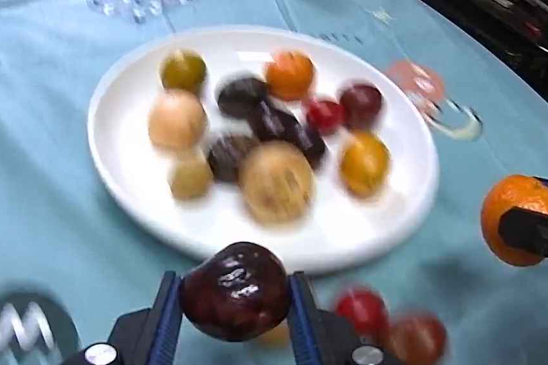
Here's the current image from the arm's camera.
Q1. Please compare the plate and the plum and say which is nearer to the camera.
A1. the plum

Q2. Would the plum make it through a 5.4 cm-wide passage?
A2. yep

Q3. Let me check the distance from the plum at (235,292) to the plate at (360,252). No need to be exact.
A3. approximately 12 cm

